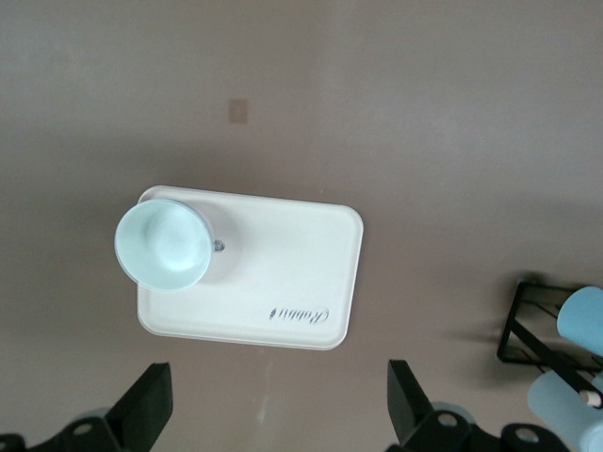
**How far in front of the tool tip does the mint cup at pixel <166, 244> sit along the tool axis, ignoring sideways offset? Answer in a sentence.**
The gripper's remaining advance to be level with the mint cup at pixel <166, 244> is 0.335 m.

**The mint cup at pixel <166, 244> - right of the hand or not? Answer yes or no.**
no

